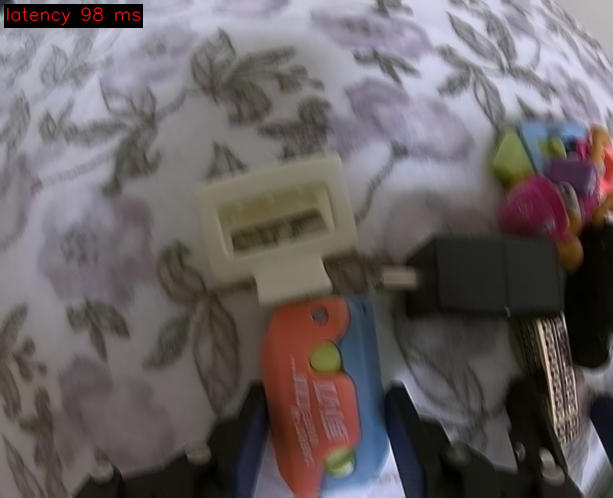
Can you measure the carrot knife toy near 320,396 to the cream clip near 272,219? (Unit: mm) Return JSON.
{"answer_mm": 66}
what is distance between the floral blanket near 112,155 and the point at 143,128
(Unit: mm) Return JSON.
{"answer_mm": 21}
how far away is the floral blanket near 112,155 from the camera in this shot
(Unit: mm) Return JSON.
{"answer_mm": 141}
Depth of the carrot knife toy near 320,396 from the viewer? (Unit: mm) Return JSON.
{"answer_mm": 97}
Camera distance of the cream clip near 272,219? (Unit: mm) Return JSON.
{"answer_mm": 125}
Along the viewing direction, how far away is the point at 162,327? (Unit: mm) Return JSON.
{"answer_mm": 121}
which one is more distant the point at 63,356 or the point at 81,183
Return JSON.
{"answer": "point at 81,183"}
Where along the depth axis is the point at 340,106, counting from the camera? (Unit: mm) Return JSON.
{"answer_mm": 149}
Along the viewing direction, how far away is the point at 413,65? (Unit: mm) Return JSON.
{"answer_mm": 160}
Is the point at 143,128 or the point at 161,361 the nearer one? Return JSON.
{"answer": "point at 161,361"}
